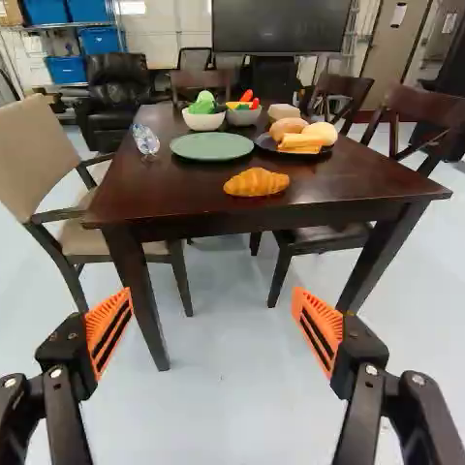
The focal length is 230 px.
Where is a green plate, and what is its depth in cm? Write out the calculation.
Pixel: (213, 146)
Opposite edges: (170, 147), (253, 147)
Apparent span = 253 − 170 = 83 px
Real span ≈ 24.9 cm
Distance from the camera = focal length × real span ÷ apparent span = 230 × 24.9 ÷ 83 = 69.0 cm
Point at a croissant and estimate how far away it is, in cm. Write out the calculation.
Pixel: (256, 181)
Opposite edges: (225, 182), (290, 182)
Apparent span = 290 − 225 = 65 px
Real span ≈ 14.1 cm
Distance from the camera = focal length × real span ÷ apparent span = 230 × 14.1 ÷ 65 = 49.9 cm
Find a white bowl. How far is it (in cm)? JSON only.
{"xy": [203, 120], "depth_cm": 83.7}
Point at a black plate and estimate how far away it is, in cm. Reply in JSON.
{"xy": [263, 144], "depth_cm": 74.1}
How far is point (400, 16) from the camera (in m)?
3.643
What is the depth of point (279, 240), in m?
0.890
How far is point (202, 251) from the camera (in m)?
1.411
